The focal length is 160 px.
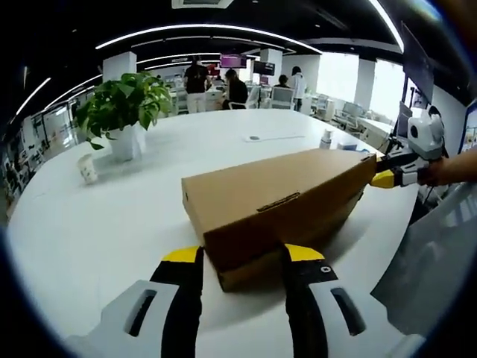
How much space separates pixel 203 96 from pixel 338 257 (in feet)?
9.701

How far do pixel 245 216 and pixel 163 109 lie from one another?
55.9 cm

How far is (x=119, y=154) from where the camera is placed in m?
0.418

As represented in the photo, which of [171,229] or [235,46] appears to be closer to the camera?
[171,229]

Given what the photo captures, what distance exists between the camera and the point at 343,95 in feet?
13.057

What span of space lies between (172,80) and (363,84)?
22.295 ft

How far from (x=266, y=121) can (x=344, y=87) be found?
517.5cm

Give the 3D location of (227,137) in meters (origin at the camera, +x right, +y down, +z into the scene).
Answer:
(-0.063, -0.157, 0.605)

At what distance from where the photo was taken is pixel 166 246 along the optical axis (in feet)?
0.722

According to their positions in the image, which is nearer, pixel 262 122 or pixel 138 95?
pixel 138 95

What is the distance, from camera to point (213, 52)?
5.084 metres

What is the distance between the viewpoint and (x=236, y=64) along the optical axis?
9.189 ft

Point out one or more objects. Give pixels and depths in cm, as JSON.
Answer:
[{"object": "big round white table", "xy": [111, 216], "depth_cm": 24.9}, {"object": "white pot", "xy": [126, 145], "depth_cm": 40.9}]

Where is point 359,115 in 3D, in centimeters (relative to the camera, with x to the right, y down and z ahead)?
(323.1, -171.2, 326.1)

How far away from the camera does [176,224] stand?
261 millimetres

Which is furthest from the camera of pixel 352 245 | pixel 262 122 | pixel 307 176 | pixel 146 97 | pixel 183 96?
pixel 183 96

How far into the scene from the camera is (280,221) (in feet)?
0.347

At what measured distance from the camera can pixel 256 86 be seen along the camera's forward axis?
2.496 m
